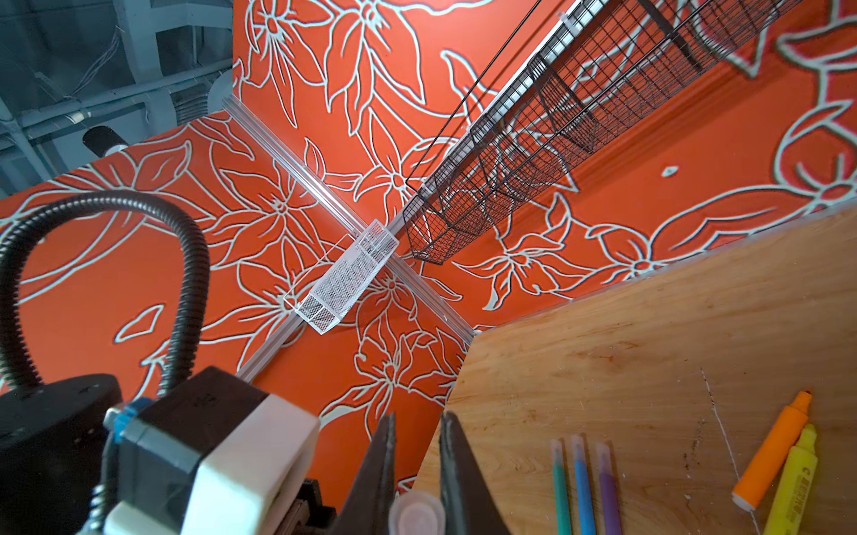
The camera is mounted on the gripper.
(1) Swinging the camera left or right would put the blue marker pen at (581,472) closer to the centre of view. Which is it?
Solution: right
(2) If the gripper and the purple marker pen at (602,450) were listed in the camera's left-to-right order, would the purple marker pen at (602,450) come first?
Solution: no
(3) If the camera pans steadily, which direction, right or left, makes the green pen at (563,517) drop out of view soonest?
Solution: left
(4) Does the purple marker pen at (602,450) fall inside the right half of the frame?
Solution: yes
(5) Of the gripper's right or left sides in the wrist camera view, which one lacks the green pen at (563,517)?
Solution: left
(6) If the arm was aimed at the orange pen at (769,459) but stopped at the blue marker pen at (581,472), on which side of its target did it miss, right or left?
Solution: left
